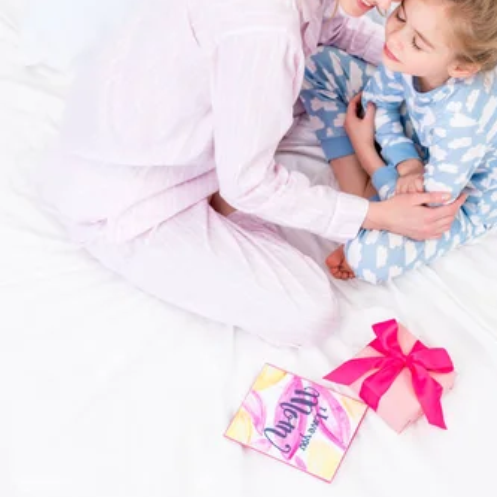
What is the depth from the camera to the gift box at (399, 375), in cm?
120.8
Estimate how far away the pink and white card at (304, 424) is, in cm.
117.6
